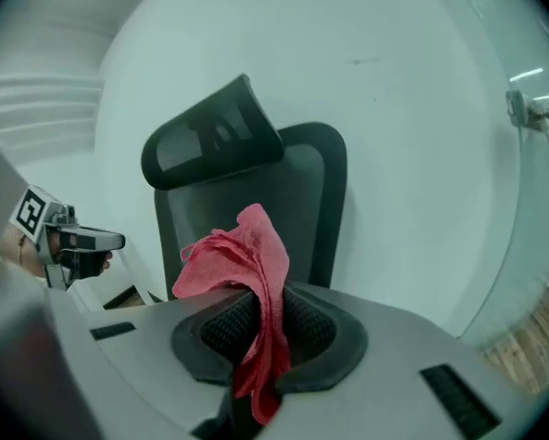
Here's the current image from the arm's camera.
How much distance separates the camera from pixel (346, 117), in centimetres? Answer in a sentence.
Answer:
It's roughly 26 cm from the lens.
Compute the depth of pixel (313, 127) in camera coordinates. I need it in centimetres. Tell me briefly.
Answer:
Maybe 22 cm.
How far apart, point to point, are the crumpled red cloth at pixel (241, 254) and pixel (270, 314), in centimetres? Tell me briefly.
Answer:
Roughly 5 cm in a straight line.
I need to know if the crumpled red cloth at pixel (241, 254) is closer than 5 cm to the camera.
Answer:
No.
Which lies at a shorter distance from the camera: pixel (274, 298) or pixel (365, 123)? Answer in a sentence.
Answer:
It looks like pixel (274, 298) is nearer.
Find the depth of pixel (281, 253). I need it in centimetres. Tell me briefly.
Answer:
Close to 10 cm.
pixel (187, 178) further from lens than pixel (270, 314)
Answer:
Yes.
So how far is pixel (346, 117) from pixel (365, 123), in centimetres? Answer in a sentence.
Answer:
It's about 4 cm.
